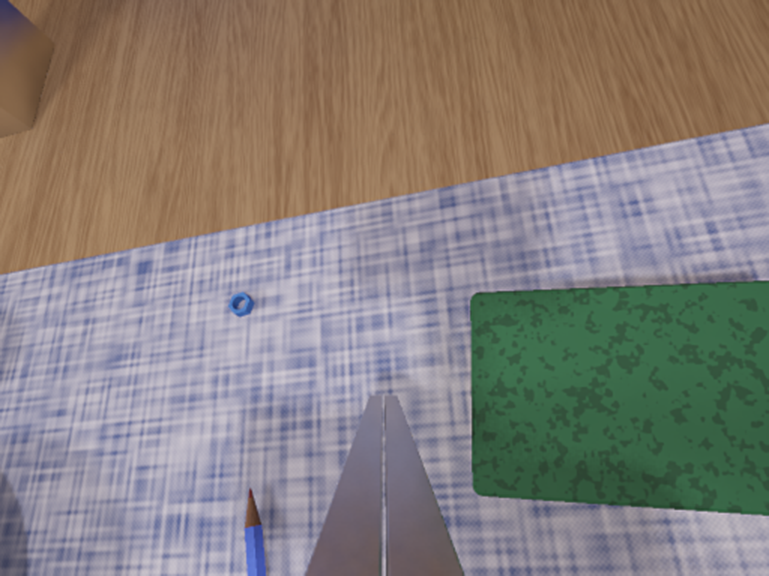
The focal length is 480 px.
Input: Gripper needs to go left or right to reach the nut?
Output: Left.
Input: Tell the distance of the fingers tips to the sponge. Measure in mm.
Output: The fingertips are 73 mm from the sponge.
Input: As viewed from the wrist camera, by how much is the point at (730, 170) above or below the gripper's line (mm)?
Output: That's 76 mm up, gripper frame.
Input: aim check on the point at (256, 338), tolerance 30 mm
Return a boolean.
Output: false
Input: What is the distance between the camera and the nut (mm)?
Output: It's roughly 223 mm from the lens.
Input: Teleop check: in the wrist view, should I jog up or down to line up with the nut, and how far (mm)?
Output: 17 mm up in the wrist view.
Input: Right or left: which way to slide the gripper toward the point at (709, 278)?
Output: The answer is right.
